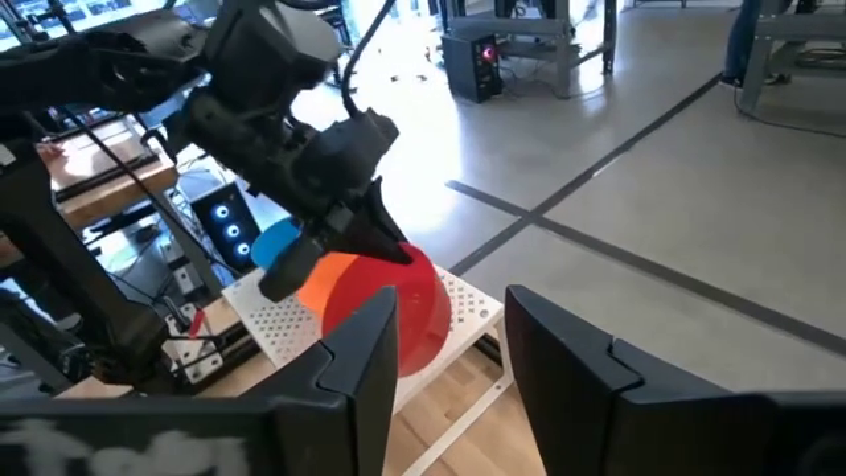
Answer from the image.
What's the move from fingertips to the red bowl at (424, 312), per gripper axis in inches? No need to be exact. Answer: left 0 inches, down 5 inches and forward 9 inches
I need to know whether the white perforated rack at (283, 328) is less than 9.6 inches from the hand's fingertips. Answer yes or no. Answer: no
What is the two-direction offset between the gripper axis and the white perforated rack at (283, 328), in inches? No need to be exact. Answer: left 7 inches and down 9 inches
